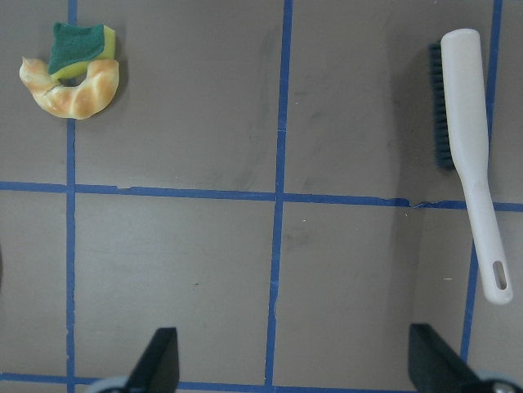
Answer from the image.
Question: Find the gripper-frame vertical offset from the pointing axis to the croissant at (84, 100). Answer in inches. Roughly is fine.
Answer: 5 in up.

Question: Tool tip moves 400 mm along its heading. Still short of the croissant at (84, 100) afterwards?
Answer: Nope.

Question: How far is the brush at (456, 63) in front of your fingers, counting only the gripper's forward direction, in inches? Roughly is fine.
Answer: 9 in.

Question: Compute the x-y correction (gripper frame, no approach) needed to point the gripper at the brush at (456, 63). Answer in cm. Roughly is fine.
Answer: 18 cm to the right, then 17 cm up.

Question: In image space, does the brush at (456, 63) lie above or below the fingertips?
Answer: Above.

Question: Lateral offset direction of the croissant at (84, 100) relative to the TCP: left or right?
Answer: Left.

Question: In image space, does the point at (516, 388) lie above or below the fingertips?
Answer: Below.

